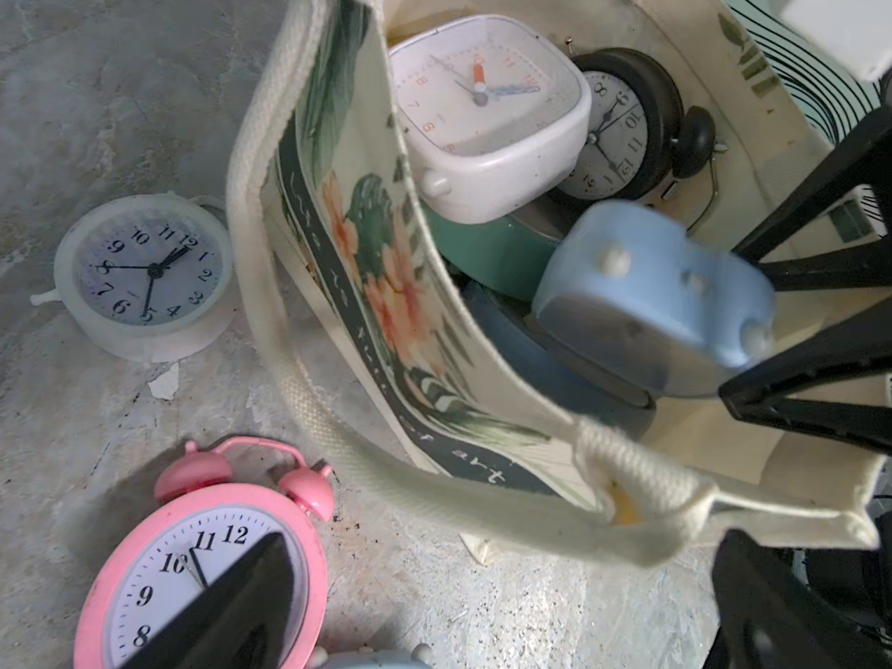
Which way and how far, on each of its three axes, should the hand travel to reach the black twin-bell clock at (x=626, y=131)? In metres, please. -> Estimate: 0.069 m right, 0.036 m up and 0.209 m forward.
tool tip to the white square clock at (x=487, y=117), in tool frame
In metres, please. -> Travel 0.008 m left, 0.050 m up and 0.167 m forward.
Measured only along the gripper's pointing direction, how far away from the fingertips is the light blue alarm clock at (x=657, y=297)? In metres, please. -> 0.098 m forward.
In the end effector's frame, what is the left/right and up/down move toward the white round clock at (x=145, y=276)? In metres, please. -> In the tool frame, pointing the fingers straight at the white round clock at (x=145, y=276) calls for a shift of 0.206 m left and 0.035 m down.
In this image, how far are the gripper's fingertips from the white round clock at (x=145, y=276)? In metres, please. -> I'd put it at 0.276 m.
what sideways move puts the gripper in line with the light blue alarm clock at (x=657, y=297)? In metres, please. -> Best guess: 0.060 m right.
